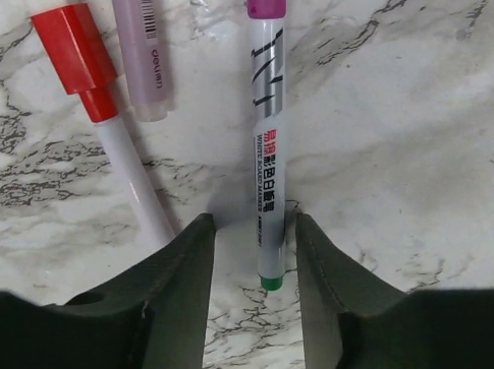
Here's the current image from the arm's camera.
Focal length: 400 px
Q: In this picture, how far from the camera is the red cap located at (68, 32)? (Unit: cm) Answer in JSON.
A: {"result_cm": 11}
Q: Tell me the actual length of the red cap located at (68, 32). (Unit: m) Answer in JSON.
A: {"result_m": 0.03}
